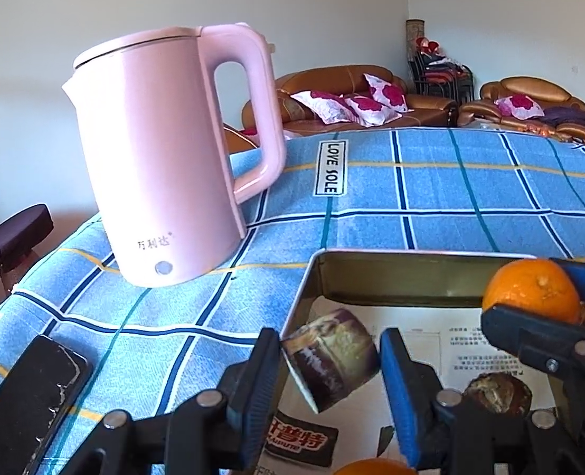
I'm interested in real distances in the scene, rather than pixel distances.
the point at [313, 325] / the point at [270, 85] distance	9 inches.
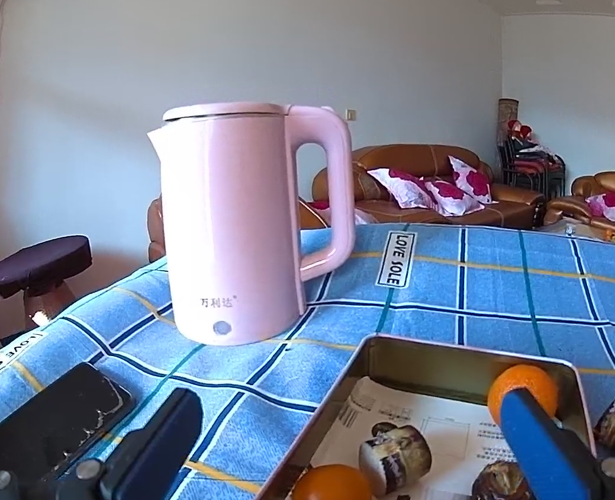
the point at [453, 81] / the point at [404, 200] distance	81 inches.
